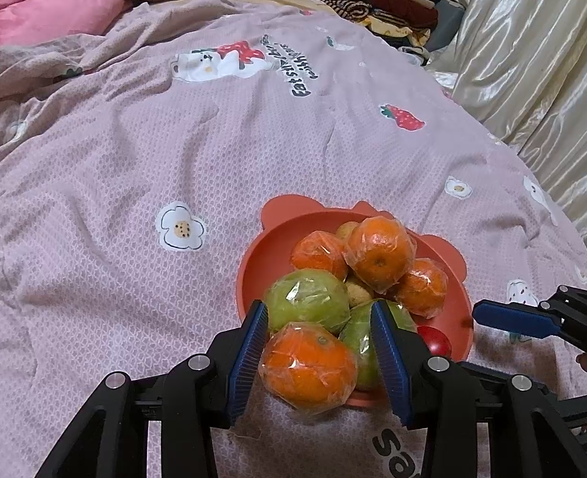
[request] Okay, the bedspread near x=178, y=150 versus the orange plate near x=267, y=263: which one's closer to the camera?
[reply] The orange plate.
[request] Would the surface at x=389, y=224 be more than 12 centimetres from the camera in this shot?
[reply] Yep.
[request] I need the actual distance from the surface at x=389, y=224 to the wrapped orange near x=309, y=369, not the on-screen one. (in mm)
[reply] About 95 millimetres.
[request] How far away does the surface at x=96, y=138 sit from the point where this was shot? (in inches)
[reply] About 7.2 inches.
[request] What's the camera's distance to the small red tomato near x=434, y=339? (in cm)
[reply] About 15.0 centimetres.
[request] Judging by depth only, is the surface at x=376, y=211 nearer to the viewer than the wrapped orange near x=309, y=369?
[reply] Nope.
